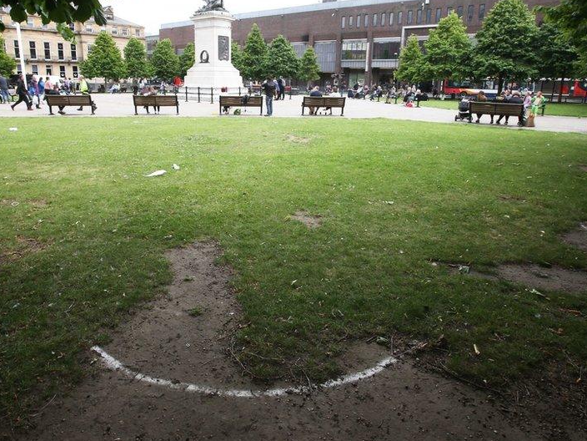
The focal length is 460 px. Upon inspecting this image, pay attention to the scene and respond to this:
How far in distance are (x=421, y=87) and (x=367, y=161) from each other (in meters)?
65.4

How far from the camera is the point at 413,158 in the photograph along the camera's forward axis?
11.7 metres

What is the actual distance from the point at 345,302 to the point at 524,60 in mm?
54522

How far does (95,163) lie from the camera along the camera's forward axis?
33.7 ft

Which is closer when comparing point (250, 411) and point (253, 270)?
point (250, 411)

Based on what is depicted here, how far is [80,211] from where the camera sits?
22.4ft

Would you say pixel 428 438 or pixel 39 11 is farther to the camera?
pixel 39 11

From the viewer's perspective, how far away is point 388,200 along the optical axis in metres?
7.94

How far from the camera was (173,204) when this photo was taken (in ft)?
24.0

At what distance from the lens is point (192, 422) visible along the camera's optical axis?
118 inches

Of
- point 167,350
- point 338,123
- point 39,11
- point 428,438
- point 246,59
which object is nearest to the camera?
point 428,438

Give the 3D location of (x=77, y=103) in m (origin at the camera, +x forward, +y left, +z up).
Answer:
(22.71, 11.02, 5.95)

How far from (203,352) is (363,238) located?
3.02 m

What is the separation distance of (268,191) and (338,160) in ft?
11.2

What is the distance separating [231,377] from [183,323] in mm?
876

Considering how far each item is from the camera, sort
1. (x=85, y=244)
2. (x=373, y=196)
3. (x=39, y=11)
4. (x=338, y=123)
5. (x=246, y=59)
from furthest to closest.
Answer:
(x=246, y=59) → (x=338, y=123) → (x=373, y=196) → (x=85, y=244) → (x=39, y=11)

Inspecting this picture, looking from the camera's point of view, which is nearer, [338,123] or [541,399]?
[541,399]

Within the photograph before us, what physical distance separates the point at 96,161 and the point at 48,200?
3330mm

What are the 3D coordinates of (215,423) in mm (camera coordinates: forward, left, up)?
(2995, 515, -1331)

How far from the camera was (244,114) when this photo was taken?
24.8m

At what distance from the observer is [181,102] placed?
1348 inches

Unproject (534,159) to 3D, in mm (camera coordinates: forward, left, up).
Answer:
(12010, -6008, 1514)

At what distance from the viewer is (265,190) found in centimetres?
820
